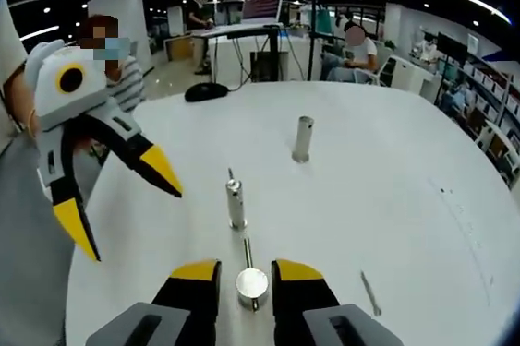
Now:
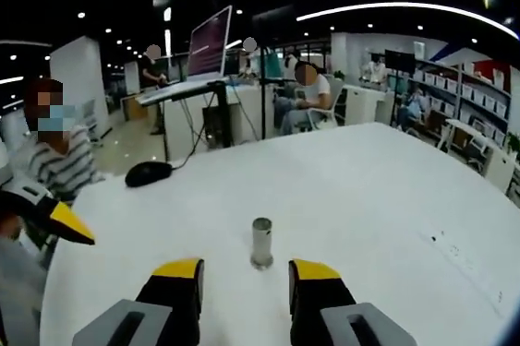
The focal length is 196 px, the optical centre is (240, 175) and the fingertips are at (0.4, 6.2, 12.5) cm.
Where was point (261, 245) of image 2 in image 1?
[303, 140]
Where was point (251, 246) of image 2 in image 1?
[293, 149]
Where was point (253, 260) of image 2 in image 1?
[294, 156]
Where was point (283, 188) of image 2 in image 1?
[324, 117]
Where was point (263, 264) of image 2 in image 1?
[301, 159]
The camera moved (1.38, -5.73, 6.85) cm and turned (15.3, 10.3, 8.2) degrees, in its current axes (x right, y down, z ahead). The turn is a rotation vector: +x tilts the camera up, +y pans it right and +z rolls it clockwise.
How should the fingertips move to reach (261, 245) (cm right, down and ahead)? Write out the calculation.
In image 1: (303, 140)
Lens distortion: too large to triangulate
Depth by eye ~ 18.8 cm
Right of the camera ~ 2.1 cm
Down from the camera ~ 7.1 cm
From the fingertips = (right, down, depth) - fingertips = (2.1, 7.1, 18.8) - (0.4, 6.2, 12.5) = (1.7, 0.9, 6.3) cm
Between the fingers? no
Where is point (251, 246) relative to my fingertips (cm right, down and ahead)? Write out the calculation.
In image 1: (293, 149)
Lens distortion: too large to triangulate
Depth by eye ~ 23.5 cm
Right of the camera ~ 1.4 cm
Down from the camera ~ 9.0 cm
From the fingertips = (right, down, depth) - fingertips = (1.4, 9.0, 23.5) - (0.4, 6.2, 12.5) = (1.0, 2.8, 11.0) cm
Between the fingers? no
